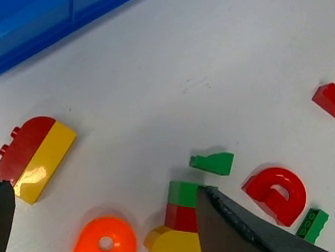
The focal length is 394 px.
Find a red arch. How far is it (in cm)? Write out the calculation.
Position in the image: (276, 195)
Edge pixels: (258, 171), (300, 213)
Size in pixels = √((300 − 258)² + (213 − 171)²) = 59 px
Actual size ≈ 5.1 cm
Depth = focal length × actual size ÷ size in pixels = 394 × 5.1 ÷ 59 = 34.1 cm
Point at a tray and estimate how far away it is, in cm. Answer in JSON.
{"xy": [70, 2], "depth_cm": 28.4}
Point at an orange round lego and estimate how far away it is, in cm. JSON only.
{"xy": [105, 246], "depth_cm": 32.3}
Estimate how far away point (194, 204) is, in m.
0.31
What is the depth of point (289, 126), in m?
0.36
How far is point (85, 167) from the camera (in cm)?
33.1
